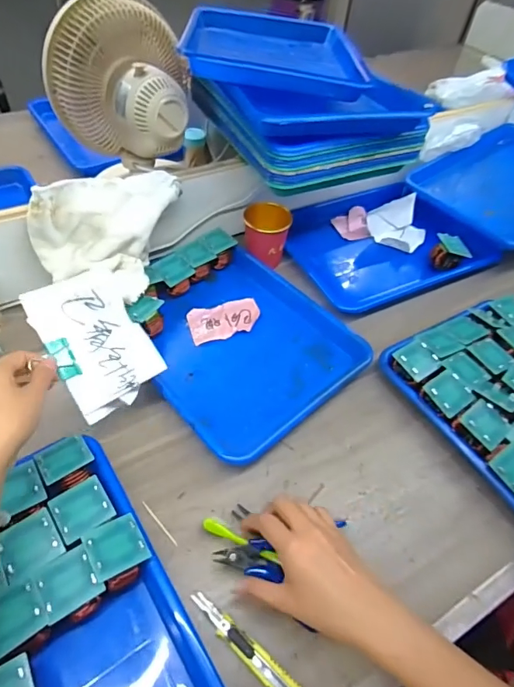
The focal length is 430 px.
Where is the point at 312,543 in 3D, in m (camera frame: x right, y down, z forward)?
(0.044, 0.161, 0.348)

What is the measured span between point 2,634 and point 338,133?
2.031ft

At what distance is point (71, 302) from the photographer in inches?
17.39

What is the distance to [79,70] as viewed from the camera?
589mm

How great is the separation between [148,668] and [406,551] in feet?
0.864

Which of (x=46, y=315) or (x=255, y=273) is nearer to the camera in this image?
(x=46, y=315)

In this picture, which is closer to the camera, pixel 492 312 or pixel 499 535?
pixel 499 535

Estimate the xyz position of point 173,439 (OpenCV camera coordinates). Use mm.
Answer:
(-97, 111, 499)

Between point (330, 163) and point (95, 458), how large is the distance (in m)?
0.465

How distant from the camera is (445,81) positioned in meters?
1.236

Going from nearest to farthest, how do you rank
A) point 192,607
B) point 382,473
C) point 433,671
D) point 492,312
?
point 433,671 → point 192,607 → point 382,473 → point 492,312

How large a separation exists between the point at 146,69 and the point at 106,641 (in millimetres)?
661

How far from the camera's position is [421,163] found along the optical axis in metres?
0.841

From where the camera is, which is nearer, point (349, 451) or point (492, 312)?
point (349, 451)

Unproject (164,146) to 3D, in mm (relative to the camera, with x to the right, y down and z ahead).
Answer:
(-135, -287, 632)

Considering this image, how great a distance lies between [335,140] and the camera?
0.562 meters

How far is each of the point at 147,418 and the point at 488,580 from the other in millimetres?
390

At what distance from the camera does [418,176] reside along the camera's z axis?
870 millimetres

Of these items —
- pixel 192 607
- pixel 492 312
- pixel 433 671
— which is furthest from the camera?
pixel 492 312

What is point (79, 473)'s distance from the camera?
0.415 m

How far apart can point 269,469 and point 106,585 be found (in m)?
0.196

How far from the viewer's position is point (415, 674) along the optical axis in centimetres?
31.0

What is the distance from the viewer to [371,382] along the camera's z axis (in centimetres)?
55.7
